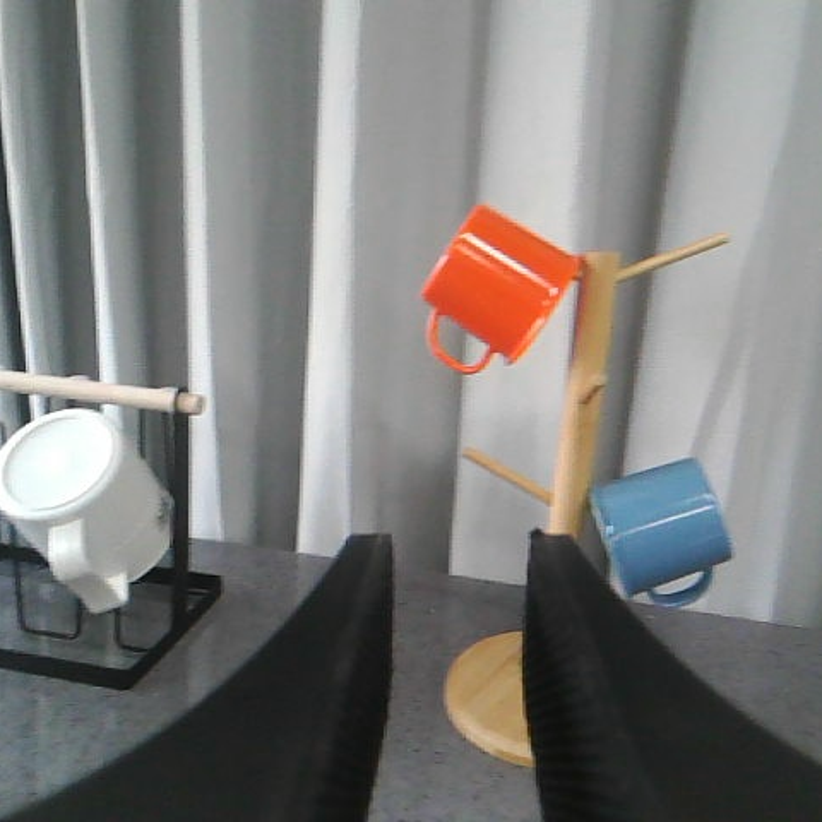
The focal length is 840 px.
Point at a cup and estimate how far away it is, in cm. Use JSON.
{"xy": [658, 514], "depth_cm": 48.7}
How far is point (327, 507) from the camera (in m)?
0.725
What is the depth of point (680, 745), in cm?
6.6
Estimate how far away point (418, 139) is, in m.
0.635
